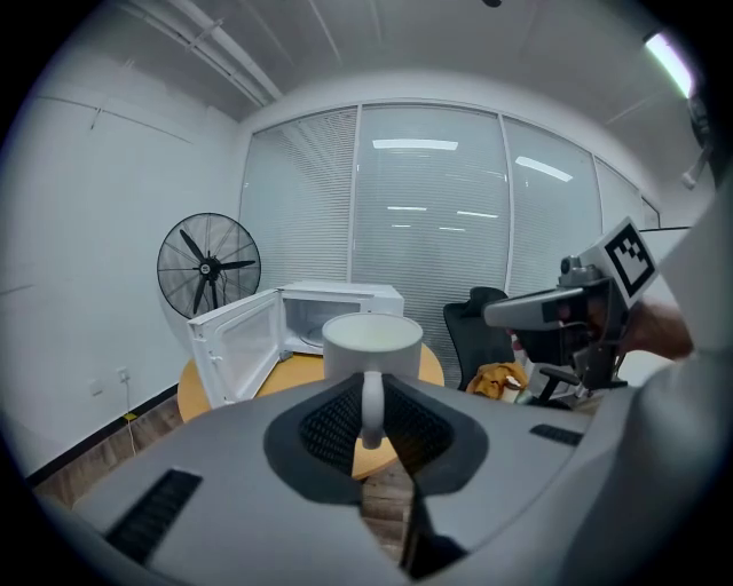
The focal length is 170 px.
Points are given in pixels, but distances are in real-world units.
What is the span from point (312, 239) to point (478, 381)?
4.465 ft

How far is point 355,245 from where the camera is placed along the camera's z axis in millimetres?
1144

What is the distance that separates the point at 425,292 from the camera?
1.115 meters

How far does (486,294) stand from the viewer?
2.892ft

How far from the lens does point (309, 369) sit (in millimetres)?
539

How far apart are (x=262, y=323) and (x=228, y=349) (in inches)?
6.88

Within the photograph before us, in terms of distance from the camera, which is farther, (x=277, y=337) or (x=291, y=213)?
(x=291, y=213)

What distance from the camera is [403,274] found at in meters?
1.121

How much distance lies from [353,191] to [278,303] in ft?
3.029

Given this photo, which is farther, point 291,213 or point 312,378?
point 291,213

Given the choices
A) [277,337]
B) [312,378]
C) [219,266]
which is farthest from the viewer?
[219,266]

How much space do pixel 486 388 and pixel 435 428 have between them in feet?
3.008

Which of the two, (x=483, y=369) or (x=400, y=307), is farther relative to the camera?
(x=483, y=369)

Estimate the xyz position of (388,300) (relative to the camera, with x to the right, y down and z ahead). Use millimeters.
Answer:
(64, 27, 539)

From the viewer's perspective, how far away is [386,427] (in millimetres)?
96

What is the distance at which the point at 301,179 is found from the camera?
3.739ft

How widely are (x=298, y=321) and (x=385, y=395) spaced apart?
74.4 cm

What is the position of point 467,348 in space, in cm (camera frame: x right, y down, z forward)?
(54.5, 31.2, 84.9)

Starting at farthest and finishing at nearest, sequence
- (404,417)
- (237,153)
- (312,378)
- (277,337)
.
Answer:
(237,153) > (277,337) > (312,378) > (404,417)

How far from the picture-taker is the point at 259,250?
128.0 cm

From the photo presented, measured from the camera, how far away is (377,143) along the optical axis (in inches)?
39.73

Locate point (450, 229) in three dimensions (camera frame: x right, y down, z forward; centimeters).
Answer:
(53.4, -40.7, 102.9)

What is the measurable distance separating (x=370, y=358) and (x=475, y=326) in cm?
101.4
